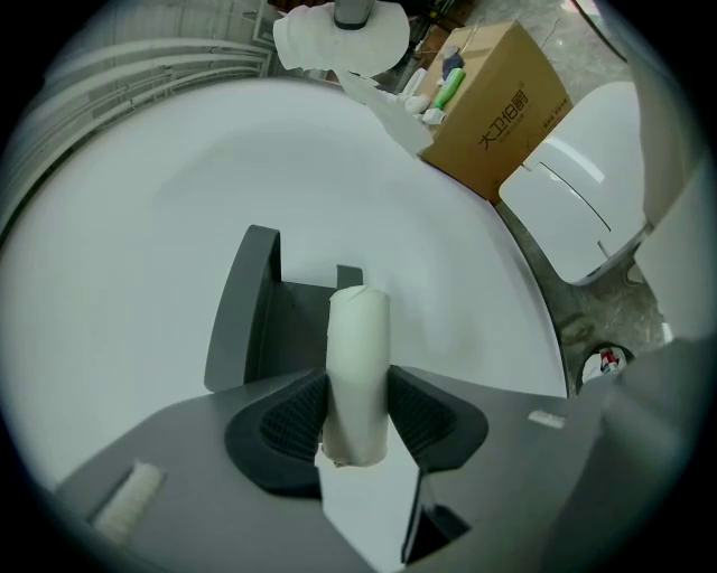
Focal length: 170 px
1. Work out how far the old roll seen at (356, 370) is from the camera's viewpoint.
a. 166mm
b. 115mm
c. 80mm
c.
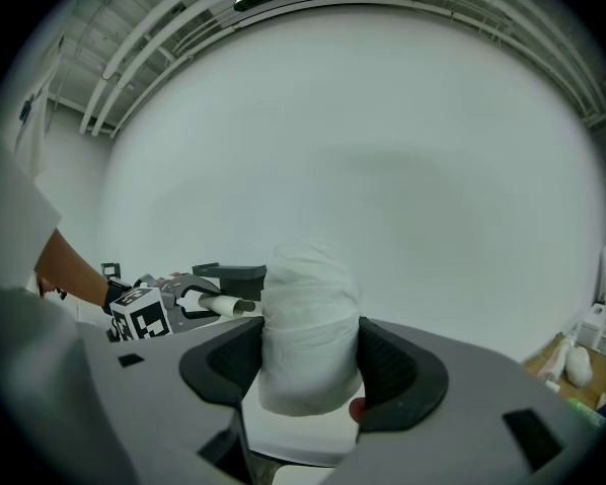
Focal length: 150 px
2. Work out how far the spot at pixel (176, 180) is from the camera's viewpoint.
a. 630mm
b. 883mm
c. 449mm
c.
